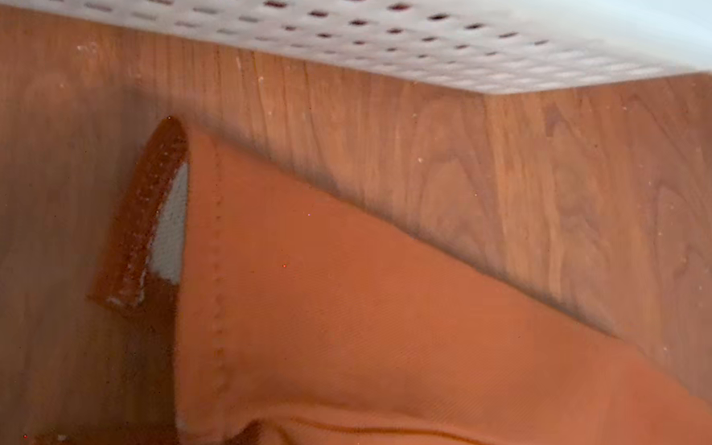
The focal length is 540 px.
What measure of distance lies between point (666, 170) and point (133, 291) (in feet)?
0.838

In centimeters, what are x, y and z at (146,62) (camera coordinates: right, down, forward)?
(-5.8, -4.1, 14.0)

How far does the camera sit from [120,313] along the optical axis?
127 millimetres

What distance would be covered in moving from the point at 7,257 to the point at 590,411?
0.652 feet

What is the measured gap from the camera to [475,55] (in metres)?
0.150

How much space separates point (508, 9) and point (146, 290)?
0.323 feet

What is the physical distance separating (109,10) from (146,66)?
0.079ft

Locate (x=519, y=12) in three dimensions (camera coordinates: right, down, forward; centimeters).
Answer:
(2.0, -2.6, 7.4)

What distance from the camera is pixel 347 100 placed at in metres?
0.179

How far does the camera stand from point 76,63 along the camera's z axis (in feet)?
0.424

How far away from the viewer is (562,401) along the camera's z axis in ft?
0.681

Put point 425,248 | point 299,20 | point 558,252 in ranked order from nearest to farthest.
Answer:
1. point 299,20
2. point 425,248
3. point 558,252

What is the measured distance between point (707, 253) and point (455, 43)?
0.215m

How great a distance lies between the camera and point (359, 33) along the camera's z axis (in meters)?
0.130

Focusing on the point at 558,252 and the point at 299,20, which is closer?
the point at 299,20

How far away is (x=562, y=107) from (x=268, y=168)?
15.0 centimetres

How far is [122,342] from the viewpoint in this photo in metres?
0.127

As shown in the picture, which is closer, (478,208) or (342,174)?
(342,174)

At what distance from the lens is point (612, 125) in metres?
0.264

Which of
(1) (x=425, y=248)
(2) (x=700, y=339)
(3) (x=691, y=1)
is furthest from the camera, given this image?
(2) (x=700, y=339)

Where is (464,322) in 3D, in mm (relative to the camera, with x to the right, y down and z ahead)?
(34, 30, 188)

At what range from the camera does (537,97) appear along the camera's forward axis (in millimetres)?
236
